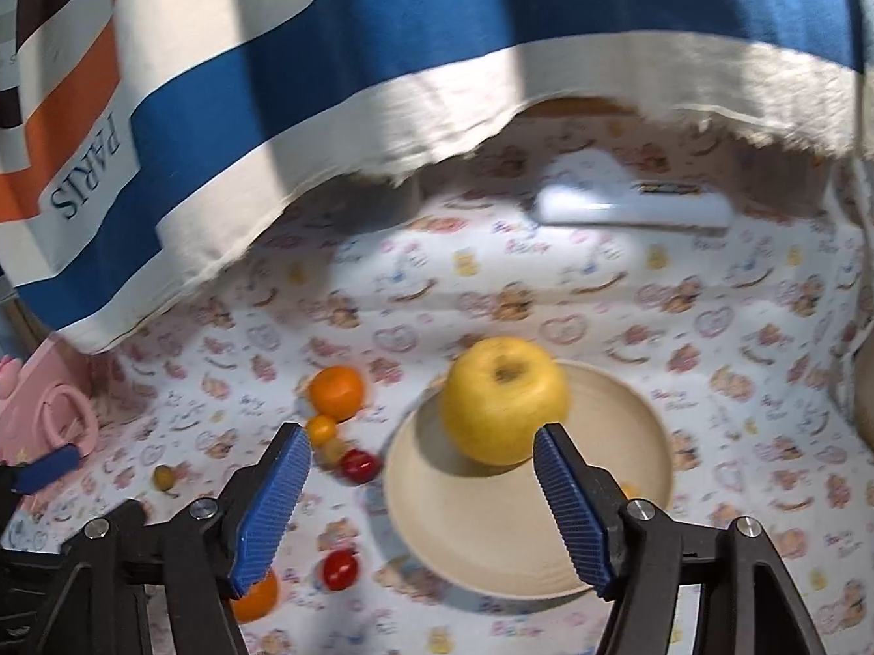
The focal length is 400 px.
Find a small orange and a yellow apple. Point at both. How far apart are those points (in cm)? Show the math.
Small orange: pixel (337, 389), depth ≈ 32.8 cm
Yellow apple: pixel (504, 389), depth ≈ 23.7 cm
Gap across the image ≈ 12.2 cm
Depth gap = 32.8 − 23.7 = 9.1 cm
Distance = √(gap across the image² + depth gap²) = √(12.2² + 9.1²) = 15.2 cm
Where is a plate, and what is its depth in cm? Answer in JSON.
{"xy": [479, 523], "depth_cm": 23.4}
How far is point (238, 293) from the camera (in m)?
0.325
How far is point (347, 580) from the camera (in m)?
0.207
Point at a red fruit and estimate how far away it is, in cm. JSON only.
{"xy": [341, 564], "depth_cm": 21.1}
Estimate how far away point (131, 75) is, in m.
0.143
